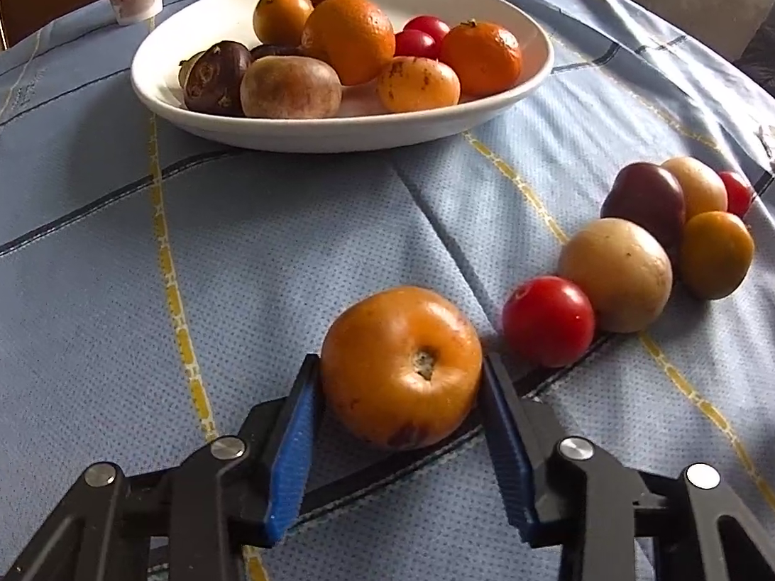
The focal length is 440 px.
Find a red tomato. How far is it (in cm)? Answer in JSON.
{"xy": [548, 321], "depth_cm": 12.8}
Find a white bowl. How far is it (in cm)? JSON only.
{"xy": [336, 136], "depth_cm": 16.4}
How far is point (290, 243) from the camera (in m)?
0.17
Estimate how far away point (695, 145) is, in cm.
23.4
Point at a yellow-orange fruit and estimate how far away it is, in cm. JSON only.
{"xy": [715, 253], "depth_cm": 14.2}
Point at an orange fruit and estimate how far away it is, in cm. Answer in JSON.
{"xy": [401, 370], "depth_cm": 10.4}
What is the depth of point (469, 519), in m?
0.11
